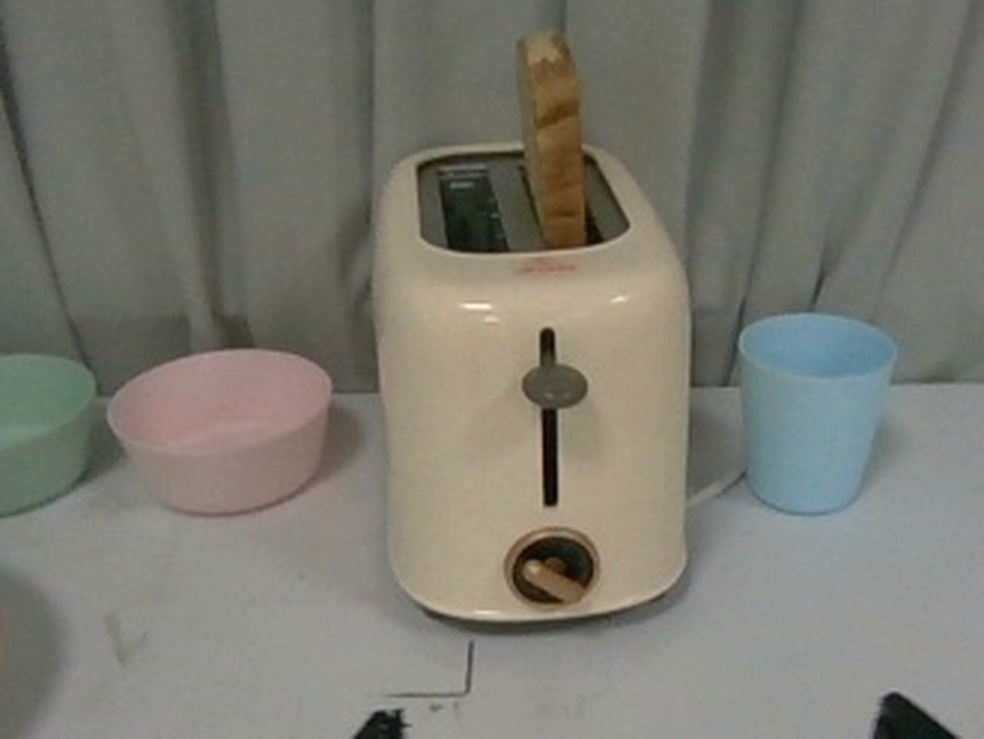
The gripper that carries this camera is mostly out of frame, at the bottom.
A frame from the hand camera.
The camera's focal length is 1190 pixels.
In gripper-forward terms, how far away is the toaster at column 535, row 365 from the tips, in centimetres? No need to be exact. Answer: 33
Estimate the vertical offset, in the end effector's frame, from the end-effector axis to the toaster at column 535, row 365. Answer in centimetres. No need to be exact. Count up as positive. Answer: -12
